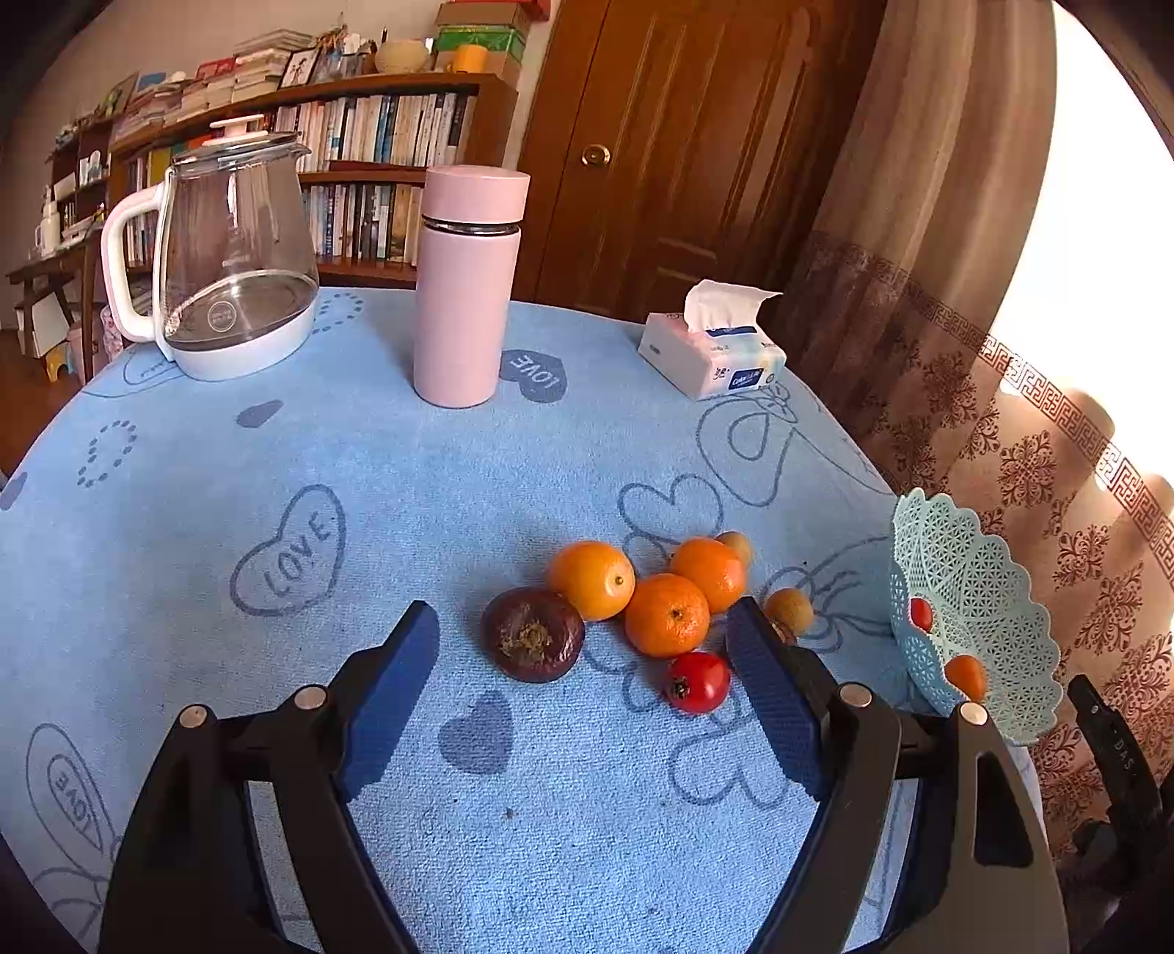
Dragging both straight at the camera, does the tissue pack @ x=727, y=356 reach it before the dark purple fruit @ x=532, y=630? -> No
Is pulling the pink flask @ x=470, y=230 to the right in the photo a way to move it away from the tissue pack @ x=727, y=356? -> No
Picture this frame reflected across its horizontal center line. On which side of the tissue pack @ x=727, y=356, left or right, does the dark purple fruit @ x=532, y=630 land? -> Left
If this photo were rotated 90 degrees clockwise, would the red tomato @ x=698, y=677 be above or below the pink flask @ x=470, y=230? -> Below
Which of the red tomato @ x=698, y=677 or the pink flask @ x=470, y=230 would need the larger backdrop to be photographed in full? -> The pink flask
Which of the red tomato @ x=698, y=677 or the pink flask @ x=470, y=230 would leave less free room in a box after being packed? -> The pink flask
